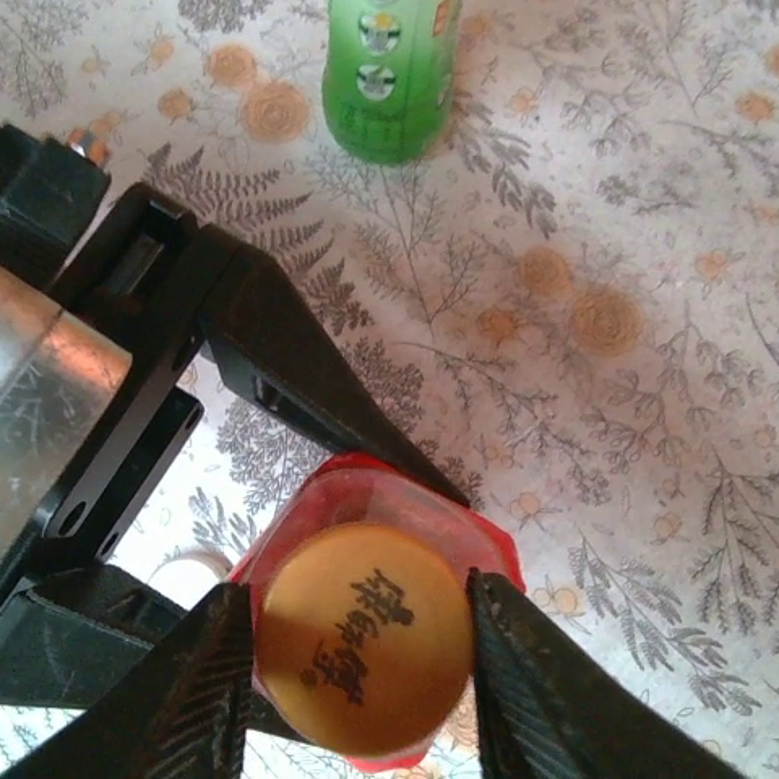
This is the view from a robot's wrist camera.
Q1. When a scanner sweeps this picture from top to bottom, does it reach the orange cap near (x=365, y=620) earlier than the green bottle near (x=391, y=47)?
A1. no

Q2. To bring the camera into contact with one of the orange cap near (x=365, y=620) or the green bottle near (x=391, y=47), which needs less travel?
A2. the orange cap

